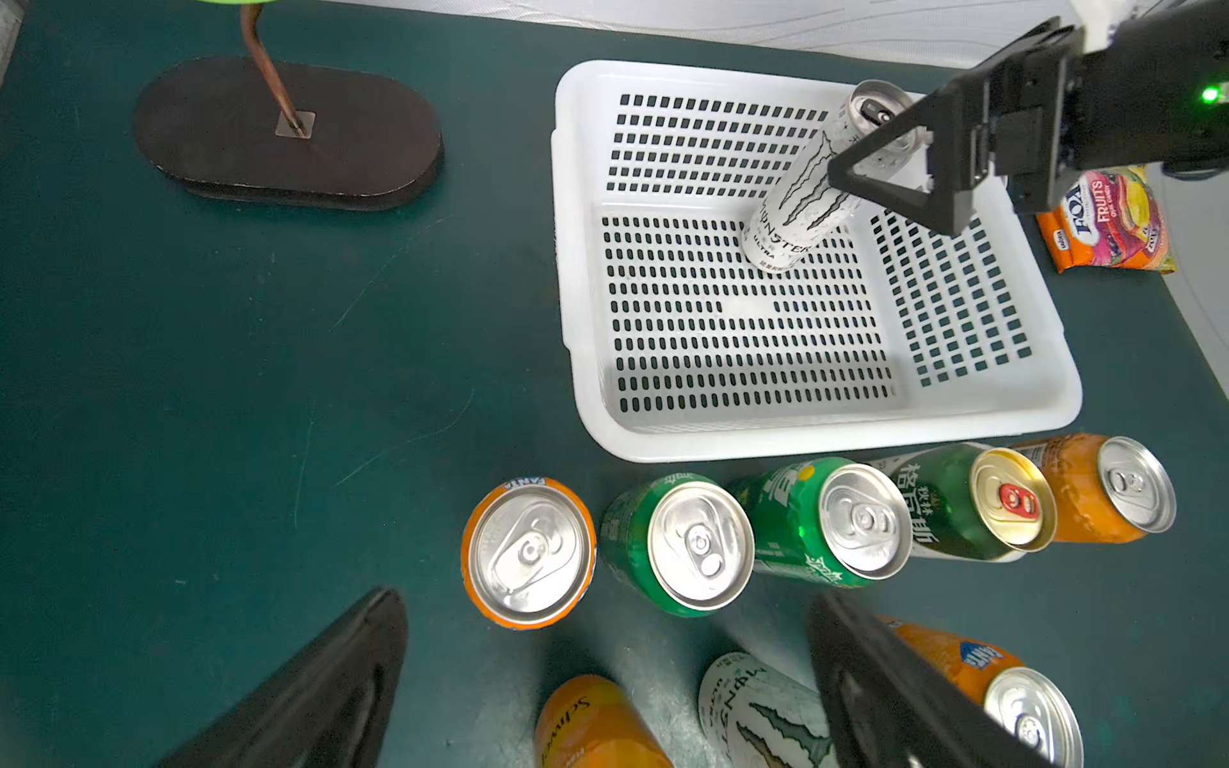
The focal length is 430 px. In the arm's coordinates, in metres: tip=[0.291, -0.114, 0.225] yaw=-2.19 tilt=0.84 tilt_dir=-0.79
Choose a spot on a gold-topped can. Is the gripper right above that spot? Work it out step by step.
Gold-topped can: pixel (979, 497)
Going straight down, the gripper lands at: (566, 578)
Error right in the image ~ 0.233 m
Error up in the image ~ 0.035 m
Image right, in the arm's axes = (cos(yaw), sin(yaw)) = (cos(-2.19), sin(-2.19)) = (-0.580, -0.814)
Image up, in the arm's axes = (-sin(yaw), cos(yaw)) = (0.814, -0.580)
Move = error right * image right + error up * image up = 0.233 * (-0.580, -0.814) + 0.035 * (0.814, -0.580) = (-0.107, -0.210) m
New position = tip + move = (0.291, -0.114) + (-0.107, -0.210) = (0.184, -0.324) m
Distance to move = sqrt((-0.107)**2 + (-0.210)**2) = 0.236 m
Lined up (within 0.02 m)? 0.236 >= 0.02, so no
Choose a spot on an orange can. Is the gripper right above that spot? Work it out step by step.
Orange can: pixel (1107, 478)
Going straight down, the gripper lands at: (566, 578)
Error right in the image ~ 0.328 m
Error up in the image ~ 0.047 m
Image right, in the arm's axes = (cos(yaw), sin(yaw)) = (cos(-2.19), sin(-2.19)) = (-0.580, -0.814)
Image up, in the arm's axes = (-sin(yaw), cos(yaw)) = (0.814, -0.580)
Move = error right * image right + error up * image up = 0.328 * (-0.580, -0.814) + 0.047 * (0.814, -0.580) = (-0.152, -0.294) m
New position = tip + move = (0.291, -0.114) + (-0.152, -0.294) = (0.139, -0.408) m
Distance to move = sqrt((-0.152)**2 + (-0.294)**2) = 0.331 m
Lined up (within 0.02 m)? 0.331 >= 0.02, so no
